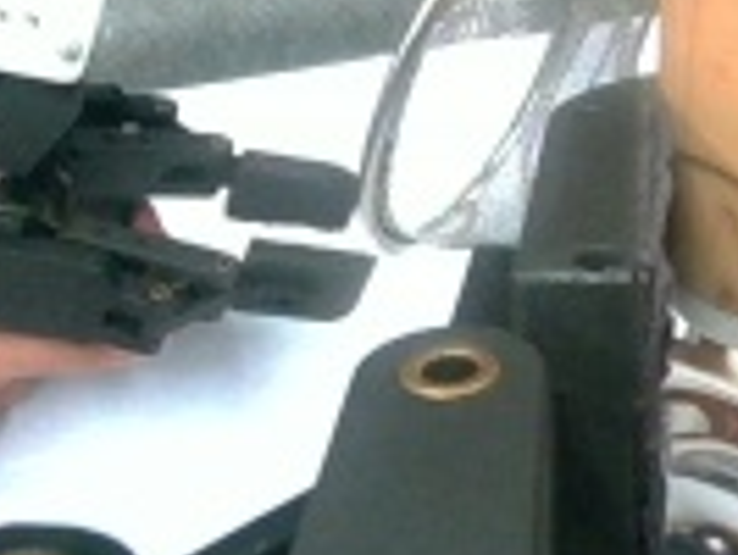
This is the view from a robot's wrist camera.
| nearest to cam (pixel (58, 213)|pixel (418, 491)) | pixel (418, 491) |
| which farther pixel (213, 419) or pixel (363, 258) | pixel (213, 419) |
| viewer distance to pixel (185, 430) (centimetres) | 42.9 |
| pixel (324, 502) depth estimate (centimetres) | 6.4 |
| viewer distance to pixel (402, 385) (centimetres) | 7.3 |
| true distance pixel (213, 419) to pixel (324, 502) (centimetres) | 37.2 |
